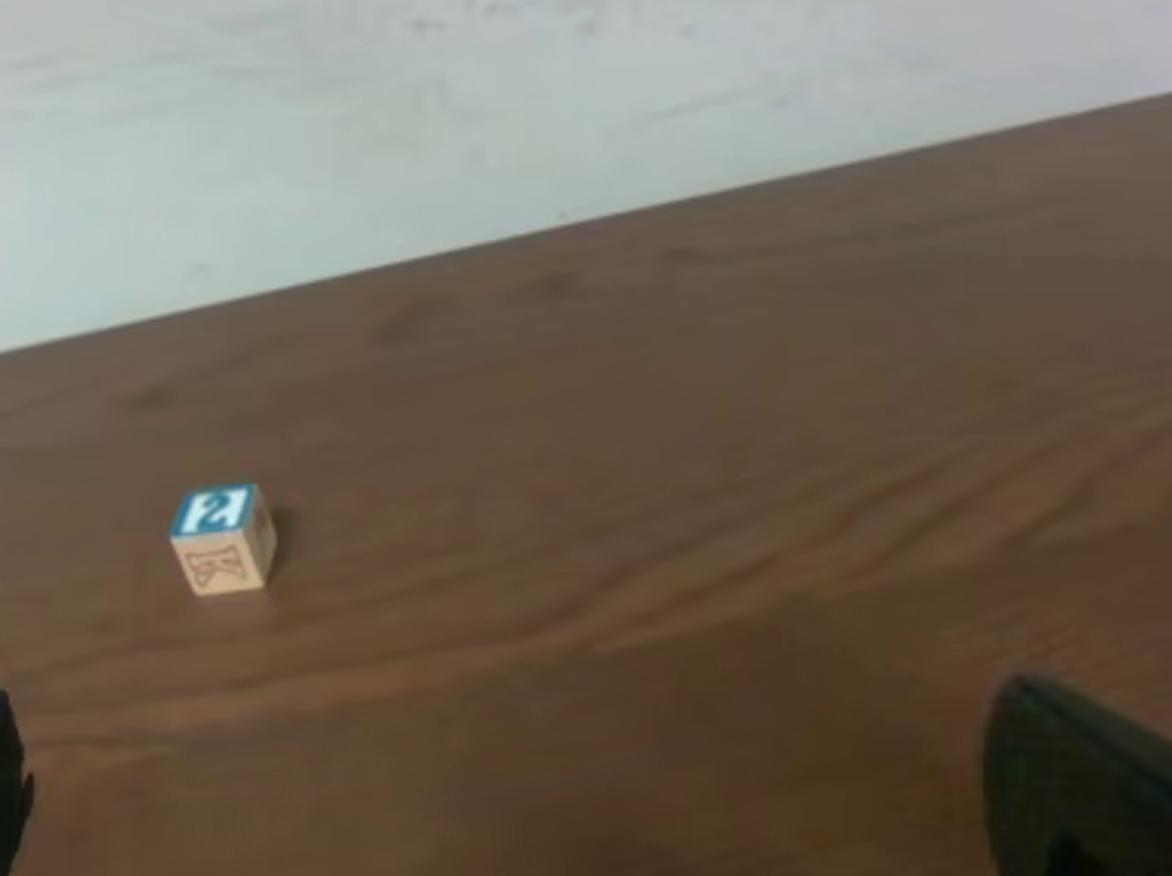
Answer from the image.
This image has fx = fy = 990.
Tell me the width of the block at column 223, row 530 in the real world. Report lengths in mm.
Answer: 39 millimetres.
How far is the block at column 223, row 530 from where the picture was taken, in mm?
Answer: 368 millimetres.
